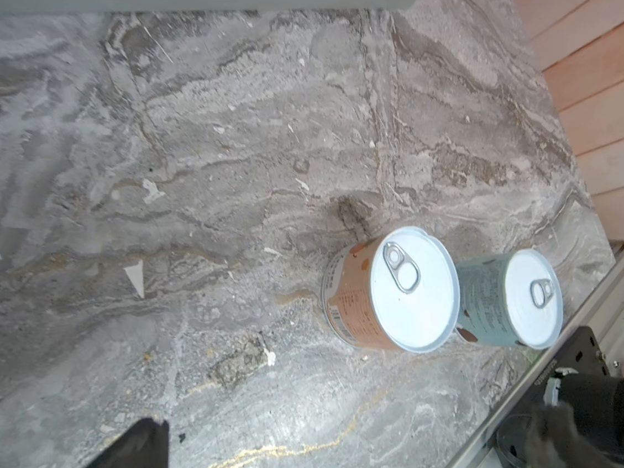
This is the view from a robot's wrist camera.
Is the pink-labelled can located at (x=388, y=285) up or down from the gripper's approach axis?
Down.
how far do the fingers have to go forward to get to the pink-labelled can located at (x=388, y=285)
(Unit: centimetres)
About 12.7 centimeters.
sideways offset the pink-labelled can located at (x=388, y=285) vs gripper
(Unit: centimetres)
Right: 3.0 centimeters.
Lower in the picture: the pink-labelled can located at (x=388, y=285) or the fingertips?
The fingertips.
